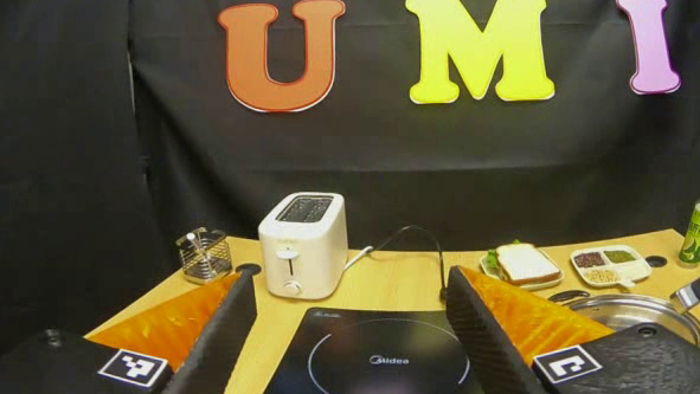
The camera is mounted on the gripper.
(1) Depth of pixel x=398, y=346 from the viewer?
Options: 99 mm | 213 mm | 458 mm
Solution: 458 mm
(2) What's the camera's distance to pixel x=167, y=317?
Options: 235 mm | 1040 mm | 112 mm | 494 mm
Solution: 112 mm
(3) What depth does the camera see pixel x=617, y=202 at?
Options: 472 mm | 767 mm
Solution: 767 mm
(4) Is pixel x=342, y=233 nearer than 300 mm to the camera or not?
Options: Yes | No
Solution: No
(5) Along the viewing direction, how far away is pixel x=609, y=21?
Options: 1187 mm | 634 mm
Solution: 634 mm
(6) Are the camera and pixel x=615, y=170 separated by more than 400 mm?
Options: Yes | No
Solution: Yes
